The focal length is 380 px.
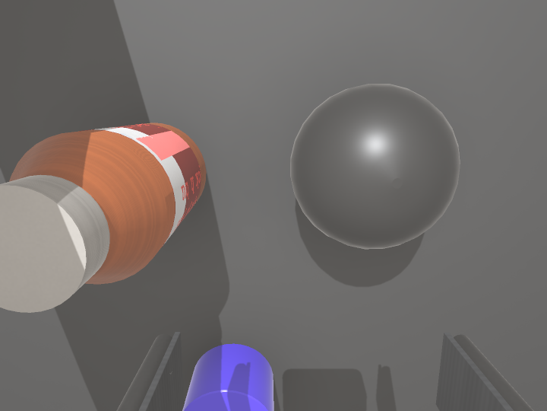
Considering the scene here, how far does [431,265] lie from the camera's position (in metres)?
0.204

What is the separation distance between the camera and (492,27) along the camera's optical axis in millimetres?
175

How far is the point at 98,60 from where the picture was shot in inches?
6.94

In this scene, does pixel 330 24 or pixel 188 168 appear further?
pixel 330 24

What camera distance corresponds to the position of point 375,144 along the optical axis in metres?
0.124

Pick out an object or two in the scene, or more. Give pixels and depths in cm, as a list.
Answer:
- cylinder (231, 381): 18.4 cm
- ball (374, 166): 12.4 cm
- bottle (92, 209): 9.1 cm

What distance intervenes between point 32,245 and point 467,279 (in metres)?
0.204

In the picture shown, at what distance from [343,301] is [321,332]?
2.2cm

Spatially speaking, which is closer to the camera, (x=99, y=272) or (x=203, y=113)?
(x=99, y=272)

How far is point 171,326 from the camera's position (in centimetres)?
21.1

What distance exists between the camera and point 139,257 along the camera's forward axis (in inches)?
4.46

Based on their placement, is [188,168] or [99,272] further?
[188,168]

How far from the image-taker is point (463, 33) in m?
0.175

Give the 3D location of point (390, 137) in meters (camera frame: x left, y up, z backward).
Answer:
(-0.038, 0.022, -0.124)

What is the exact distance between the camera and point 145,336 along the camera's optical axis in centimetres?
21.2

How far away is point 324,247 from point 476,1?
13.6cm

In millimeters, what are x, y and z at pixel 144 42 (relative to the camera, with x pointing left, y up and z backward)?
(60, 75, -174)

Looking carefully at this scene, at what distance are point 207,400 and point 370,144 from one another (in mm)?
140
